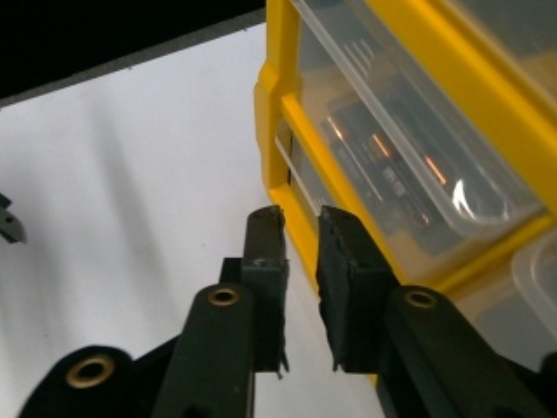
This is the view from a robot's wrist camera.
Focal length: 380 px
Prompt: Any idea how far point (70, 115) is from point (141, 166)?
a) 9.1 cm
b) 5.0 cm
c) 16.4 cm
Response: a

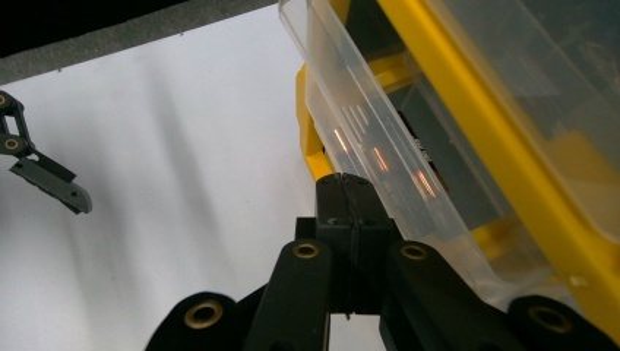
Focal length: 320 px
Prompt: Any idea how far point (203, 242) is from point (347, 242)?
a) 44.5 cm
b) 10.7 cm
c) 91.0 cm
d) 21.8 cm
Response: d

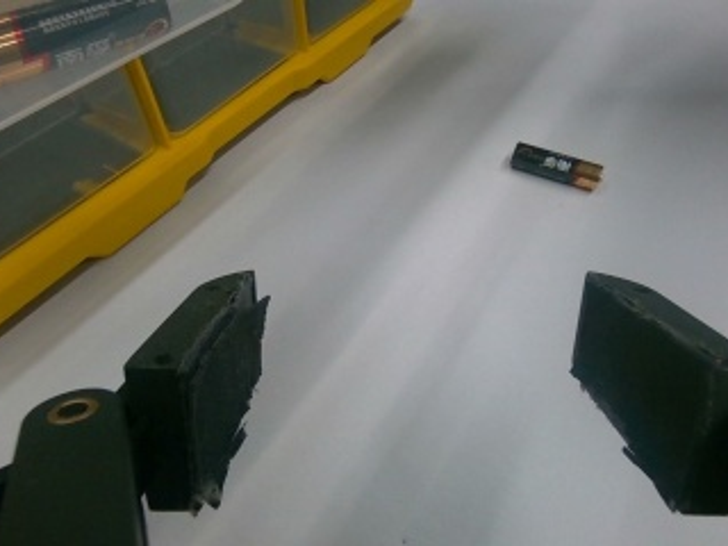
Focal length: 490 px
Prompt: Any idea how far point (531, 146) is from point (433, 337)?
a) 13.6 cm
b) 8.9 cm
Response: a

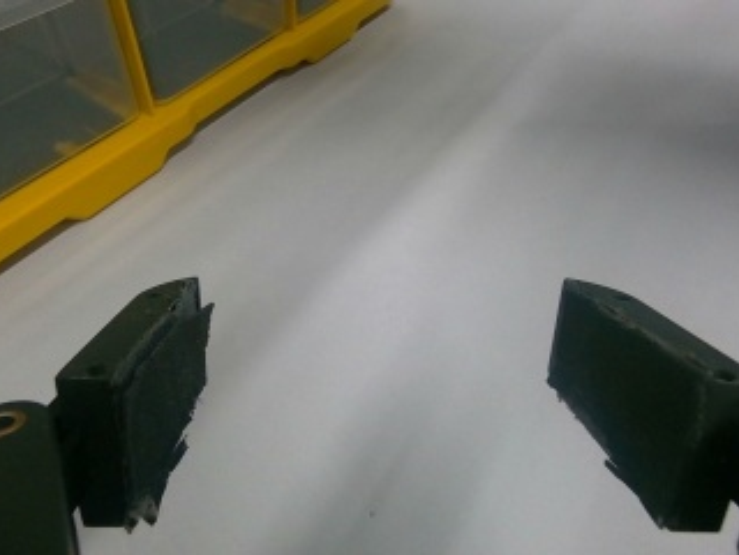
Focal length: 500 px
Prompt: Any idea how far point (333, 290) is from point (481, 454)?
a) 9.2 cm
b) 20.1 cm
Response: a

